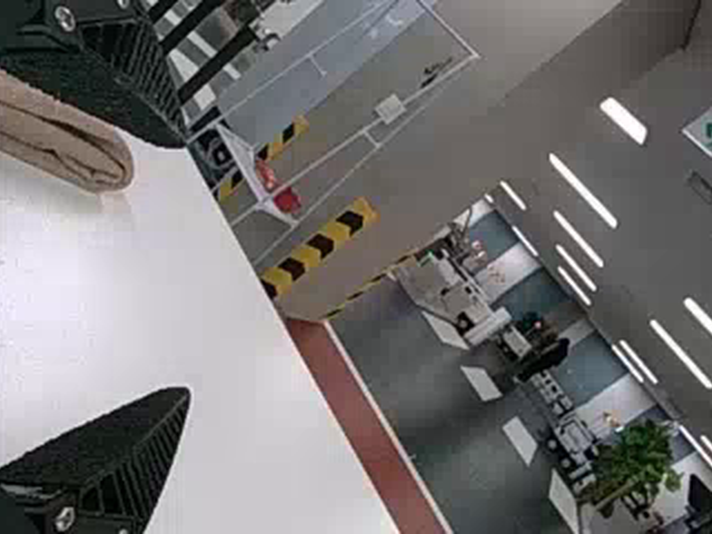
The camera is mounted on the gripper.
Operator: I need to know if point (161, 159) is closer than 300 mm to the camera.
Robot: No
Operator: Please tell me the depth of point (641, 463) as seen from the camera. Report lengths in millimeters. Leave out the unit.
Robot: 7421
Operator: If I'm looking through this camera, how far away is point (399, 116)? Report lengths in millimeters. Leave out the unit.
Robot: 2340
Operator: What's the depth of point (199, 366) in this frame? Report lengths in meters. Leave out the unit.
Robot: 0.424
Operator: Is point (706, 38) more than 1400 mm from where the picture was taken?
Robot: Yes
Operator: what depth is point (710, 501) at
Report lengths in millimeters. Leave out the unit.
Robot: 4949
